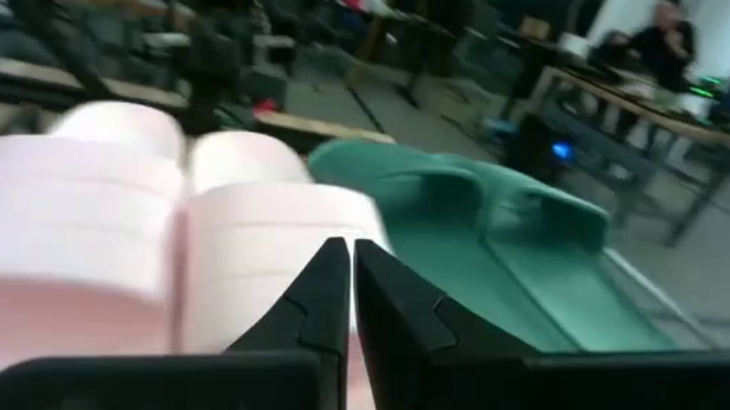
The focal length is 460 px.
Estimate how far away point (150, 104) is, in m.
0.745
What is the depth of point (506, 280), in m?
0.268
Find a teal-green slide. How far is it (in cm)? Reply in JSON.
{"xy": [497, 236], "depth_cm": 30.3}
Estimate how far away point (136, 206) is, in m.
0.181
